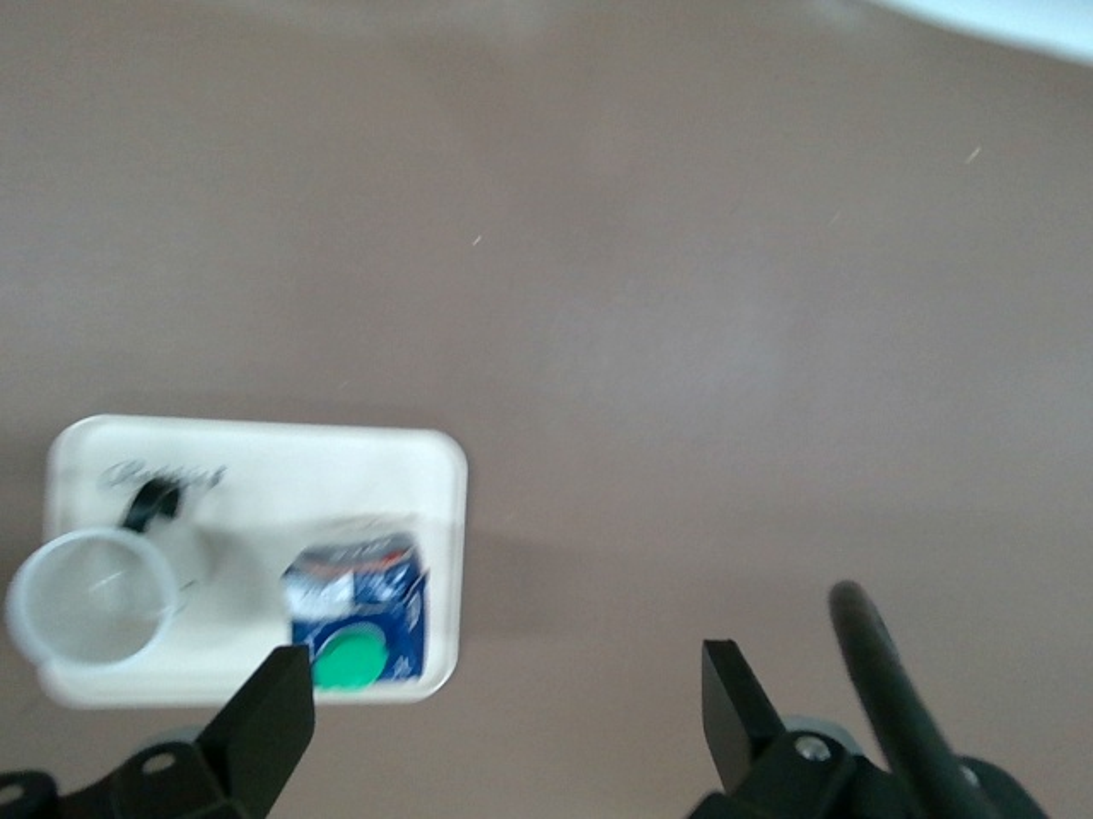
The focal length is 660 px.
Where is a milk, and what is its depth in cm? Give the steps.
Location: (357, 615)
Edge pixels: (291, 625), (424, 603)
Apparent size = sqrt((424 - 291)**2 + (625 - 603)**2) = 135 px
Physical size ~ 7.0 cm
Depth = focal length * physical size / apparent size = 660 * 7.0 / 135 = 34.2 cm
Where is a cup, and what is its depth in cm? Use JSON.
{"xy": [93, 596], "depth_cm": 46.3}
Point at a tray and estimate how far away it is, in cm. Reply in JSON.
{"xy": [255, 453], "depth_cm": 51.8}
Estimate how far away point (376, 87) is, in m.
0.53
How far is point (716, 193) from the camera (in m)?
0.58
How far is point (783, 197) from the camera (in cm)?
58.7
